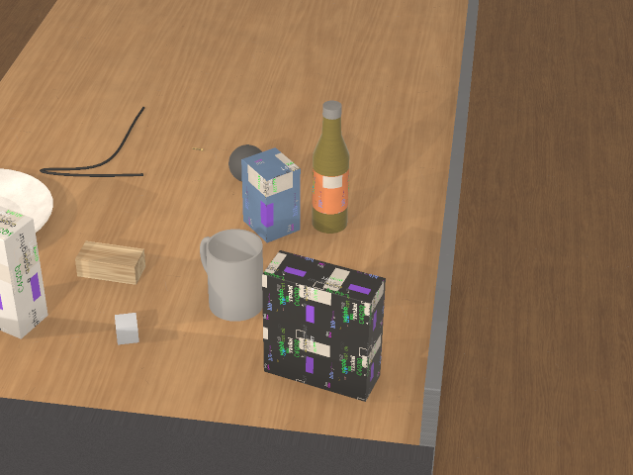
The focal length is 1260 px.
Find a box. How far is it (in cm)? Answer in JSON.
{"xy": [322, 325], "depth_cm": 173.2}
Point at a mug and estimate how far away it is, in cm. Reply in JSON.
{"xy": [233, 279], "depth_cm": 187.3}
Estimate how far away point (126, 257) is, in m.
1.99
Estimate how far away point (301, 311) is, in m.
1.73
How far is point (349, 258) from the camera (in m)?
2.05
